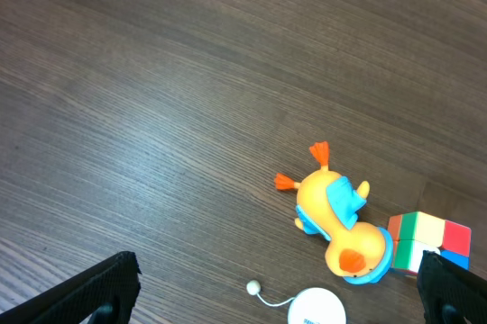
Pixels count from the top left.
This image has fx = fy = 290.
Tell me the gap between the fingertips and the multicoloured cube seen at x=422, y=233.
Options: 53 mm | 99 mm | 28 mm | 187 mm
187 mm
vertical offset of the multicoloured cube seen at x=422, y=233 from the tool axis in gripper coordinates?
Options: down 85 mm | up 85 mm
down 85 mm
